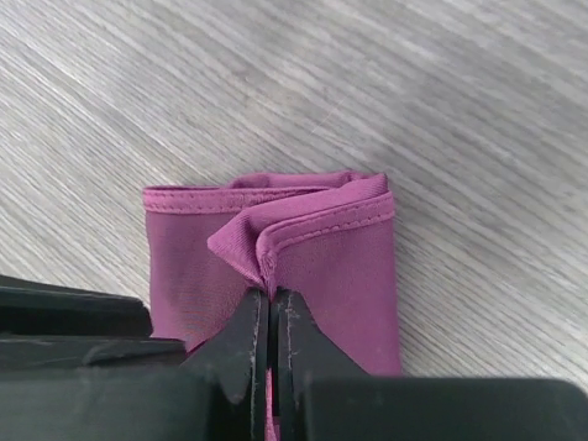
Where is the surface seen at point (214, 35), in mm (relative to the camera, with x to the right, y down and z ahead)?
(-30, -69, 183)

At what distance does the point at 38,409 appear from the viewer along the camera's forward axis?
3.2cm

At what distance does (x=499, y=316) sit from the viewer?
0.519 ft

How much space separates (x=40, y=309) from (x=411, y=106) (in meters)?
0.13

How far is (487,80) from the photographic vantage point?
0.15m

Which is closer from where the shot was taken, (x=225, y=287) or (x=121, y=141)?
(x=225, y=287)

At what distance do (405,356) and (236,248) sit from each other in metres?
0.07

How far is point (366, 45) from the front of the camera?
0.17 meters

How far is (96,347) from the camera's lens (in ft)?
0.38

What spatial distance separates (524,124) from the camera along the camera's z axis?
15.2cm

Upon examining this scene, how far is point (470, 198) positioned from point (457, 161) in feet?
0.04

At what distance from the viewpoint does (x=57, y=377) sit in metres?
0.03

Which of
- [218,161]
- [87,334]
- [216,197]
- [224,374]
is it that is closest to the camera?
[224,374]

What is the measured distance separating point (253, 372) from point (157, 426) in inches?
2.04

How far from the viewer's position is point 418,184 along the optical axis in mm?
163

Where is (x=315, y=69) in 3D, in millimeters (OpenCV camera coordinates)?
(8, -53, 172)

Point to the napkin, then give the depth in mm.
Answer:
[336, 267], 151 mm

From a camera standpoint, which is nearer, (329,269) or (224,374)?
(224,374)
